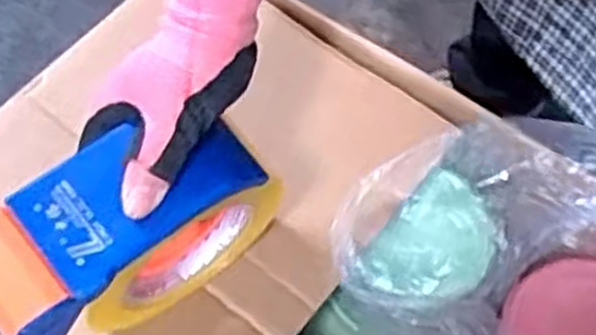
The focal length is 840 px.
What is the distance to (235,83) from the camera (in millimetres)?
424

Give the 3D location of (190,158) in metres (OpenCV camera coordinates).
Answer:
(-0.052, -0.004, 0.408)

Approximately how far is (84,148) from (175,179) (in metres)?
0.050

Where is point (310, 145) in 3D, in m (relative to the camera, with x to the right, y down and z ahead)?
(0.008, -0.015, 0.584)

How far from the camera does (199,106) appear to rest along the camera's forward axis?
403 mm

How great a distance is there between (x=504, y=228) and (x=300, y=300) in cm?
13.4

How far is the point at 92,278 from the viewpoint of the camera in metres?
0.382

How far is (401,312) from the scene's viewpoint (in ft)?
1.646

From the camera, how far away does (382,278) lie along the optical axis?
515 millimetres

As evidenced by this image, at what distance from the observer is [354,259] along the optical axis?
1.670ft

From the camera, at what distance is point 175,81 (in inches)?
15.83

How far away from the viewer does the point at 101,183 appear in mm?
400

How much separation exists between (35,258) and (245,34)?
0.148m

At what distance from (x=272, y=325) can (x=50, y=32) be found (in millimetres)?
785

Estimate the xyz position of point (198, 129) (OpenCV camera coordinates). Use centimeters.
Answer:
(-4.8, -1.9, 40.4)

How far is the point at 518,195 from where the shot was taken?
538 mm
